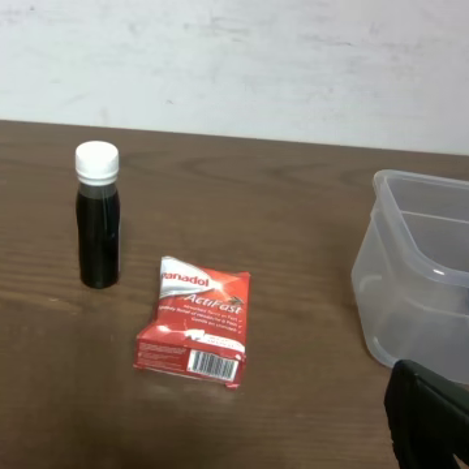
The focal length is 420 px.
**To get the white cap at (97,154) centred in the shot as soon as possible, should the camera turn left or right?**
Left.

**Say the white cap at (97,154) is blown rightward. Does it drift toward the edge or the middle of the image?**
The middle.

